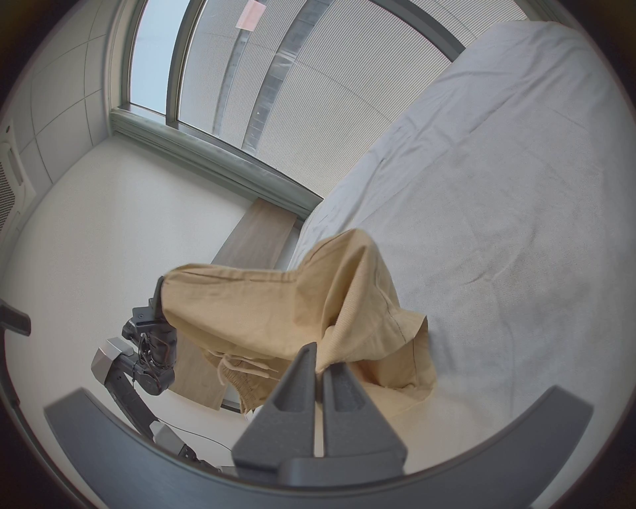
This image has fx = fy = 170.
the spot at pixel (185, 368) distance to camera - 26 in.
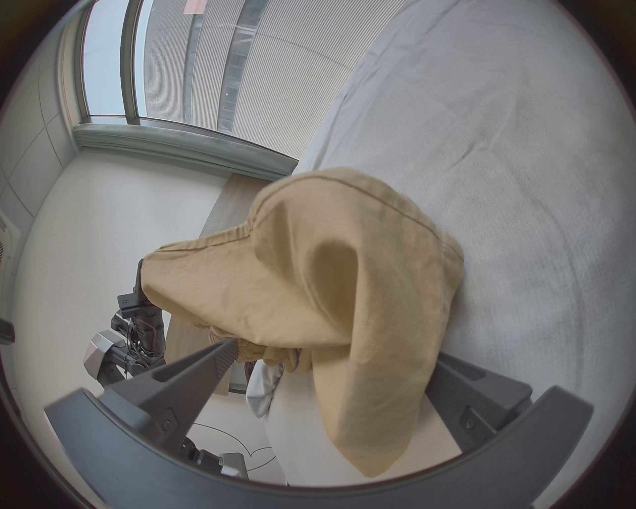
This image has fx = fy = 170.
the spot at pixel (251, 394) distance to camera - 14 in.
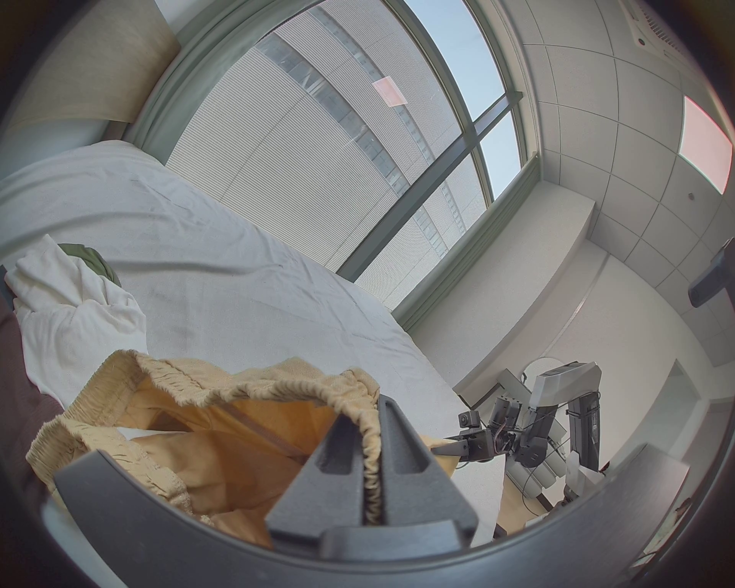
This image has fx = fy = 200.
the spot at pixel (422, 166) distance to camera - 54 in.
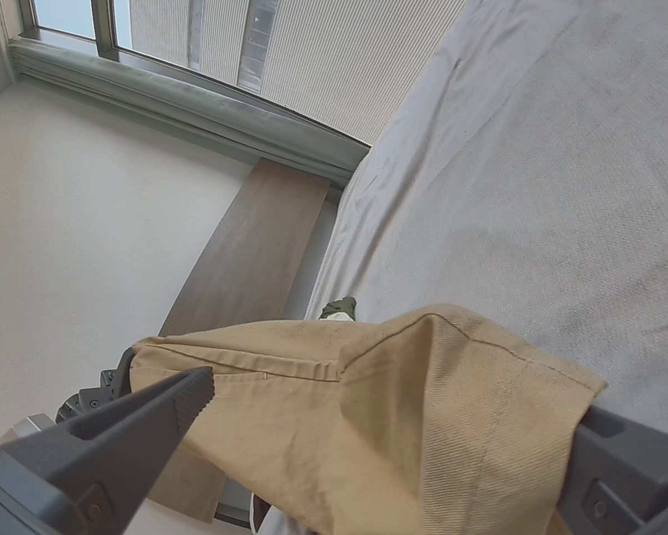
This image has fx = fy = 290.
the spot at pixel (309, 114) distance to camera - 49 in.
